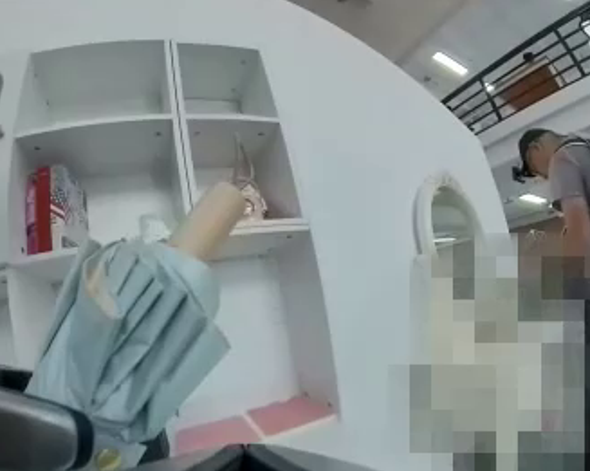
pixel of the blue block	Not found.
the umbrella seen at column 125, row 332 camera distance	3.3 inches.
